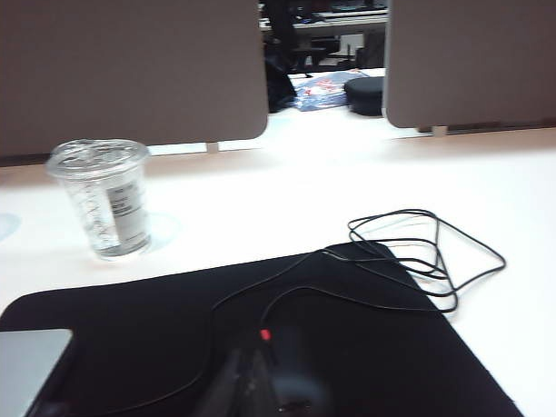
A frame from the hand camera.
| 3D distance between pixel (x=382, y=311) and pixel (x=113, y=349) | 210 mm |
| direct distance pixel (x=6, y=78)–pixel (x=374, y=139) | 603 mm |
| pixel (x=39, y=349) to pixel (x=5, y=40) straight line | 530 mm |
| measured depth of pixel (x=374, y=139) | 739 mm |
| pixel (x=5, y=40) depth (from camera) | 619 mm |
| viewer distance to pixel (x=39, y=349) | 294 mm |
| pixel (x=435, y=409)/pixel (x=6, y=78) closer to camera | pixel (x=435, y=409) |
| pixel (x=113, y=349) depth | 314 mm |
